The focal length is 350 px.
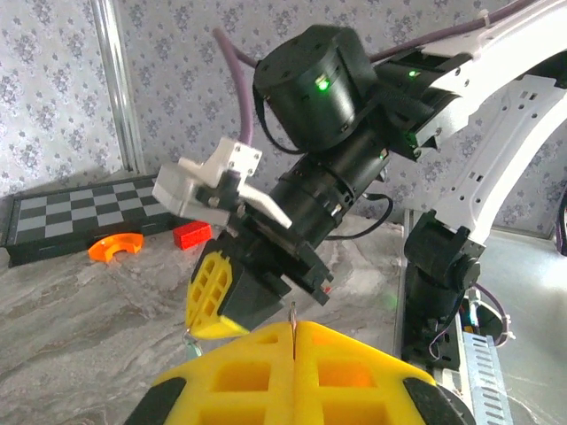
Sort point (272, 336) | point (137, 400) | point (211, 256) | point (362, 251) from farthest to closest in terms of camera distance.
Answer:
1. point (362, 251)
2. point (137, 400)
3. point (211, 256)
4. point (272, 336)

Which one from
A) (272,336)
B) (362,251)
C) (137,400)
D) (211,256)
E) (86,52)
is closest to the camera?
(272,336)

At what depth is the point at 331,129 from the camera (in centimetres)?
23.2

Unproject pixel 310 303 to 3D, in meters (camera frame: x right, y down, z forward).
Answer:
(0.034, 0.133, 0.514)

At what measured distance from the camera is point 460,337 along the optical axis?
0.470 meters

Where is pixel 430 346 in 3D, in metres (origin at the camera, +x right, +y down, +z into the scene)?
(0.180, 0.169, 0.437)

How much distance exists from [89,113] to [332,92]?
79.4 centimetres

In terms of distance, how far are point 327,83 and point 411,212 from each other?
62.2 centimetres

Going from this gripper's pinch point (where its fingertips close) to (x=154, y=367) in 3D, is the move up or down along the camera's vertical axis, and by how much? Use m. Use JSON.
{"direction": "down", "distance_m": 0.147}

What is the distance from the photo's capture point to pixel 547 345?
46.2 cm

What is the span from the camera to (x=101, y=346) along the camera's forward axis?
43.0cm

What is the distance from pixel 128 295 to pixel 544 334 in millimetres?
594

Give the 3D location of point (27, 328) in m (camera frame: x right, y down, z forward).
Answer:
(-0.338, 0.150, 0.447)

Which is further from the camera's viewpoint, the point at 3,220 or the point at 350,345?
the point at 3,220

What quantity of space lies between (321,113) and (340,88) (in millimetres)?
20

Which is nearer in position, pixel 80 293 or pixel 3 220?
pixel 80 293

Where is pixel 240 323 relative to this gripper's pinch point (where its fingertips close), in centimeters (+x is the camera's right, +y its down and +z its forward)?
(-3.5, 4.3, 15.2)

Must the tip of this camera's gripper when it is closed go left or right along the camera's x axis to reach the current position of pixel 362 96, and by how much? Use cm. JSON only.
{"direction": "right", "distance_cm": 5.0}

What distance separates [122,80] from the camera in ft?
2.807

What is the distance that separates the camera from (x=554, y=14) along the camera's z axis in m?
0.311

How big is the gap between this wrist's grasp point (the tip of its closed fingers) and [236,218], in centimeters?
12.7

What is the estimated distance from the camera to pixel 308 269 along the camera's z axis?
9.04 inches

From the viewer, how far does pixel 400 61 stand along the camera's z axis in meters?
0.293

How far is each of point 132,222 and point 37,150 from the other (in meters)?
0.299

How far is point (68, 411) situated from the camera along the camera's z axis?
1.177ft

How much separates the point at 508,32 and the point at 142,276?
55.1 cm

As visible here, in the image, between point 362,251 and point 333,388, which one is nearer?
point 333,388
